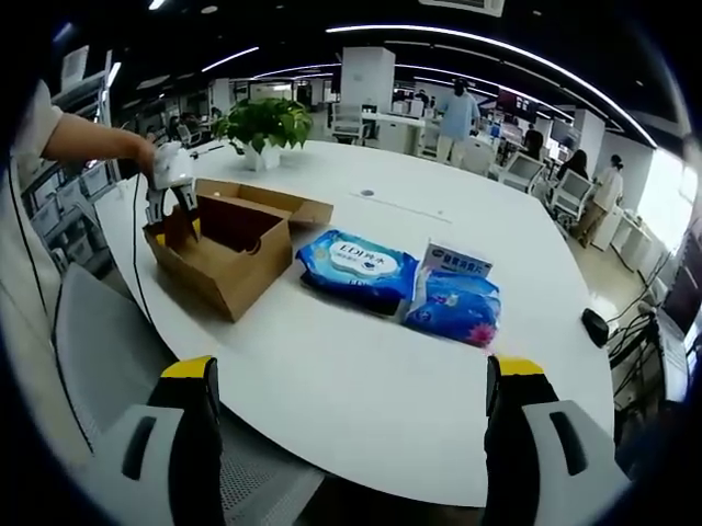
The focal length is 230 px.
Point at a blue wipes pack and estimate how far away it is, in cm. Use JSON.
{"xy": [371, 274], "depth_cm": 32.4}
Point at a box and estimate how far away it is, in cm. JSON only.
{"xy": [442, 256], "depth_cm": 36.0}
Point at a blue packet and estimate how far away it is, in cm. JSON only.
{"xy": [454, 306], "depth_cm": 27.6}
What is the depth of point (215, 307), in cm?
30.0
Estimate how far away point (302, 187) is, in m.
0.661
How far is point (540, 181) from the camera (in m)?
1.941
